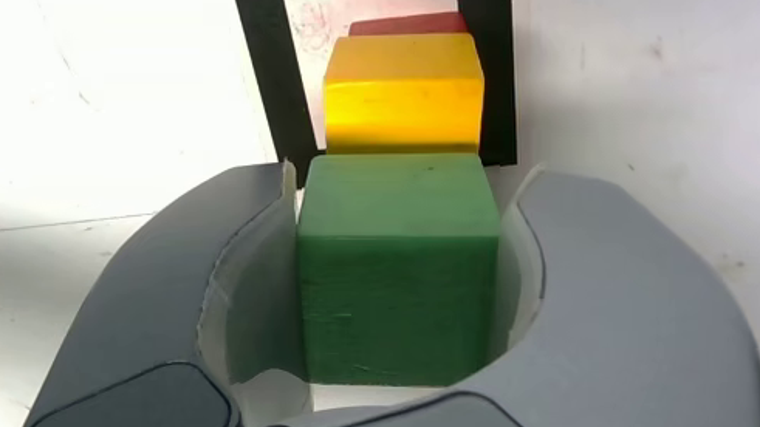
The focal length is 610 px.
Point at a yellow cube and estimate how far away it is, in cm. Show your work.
Pixel: (400, 93)
Opposite edges: (324, 94), (482, 91)
Apparent size = sqrt((482 - 324)^2 + (94 - 91)^2) = 158 px
Physical size: about 4.0 cm
Distance from the camera = focal length * physical size / apparent size = 610 * 4.0 / 158 = 15.4 cm
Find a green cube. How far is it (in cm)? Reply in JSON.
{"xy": [397, 228], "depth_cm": 11.7}
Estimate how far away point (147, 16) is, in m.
0.233
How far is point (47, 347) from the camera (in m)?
0.355
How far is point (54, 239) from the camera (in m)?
0.305
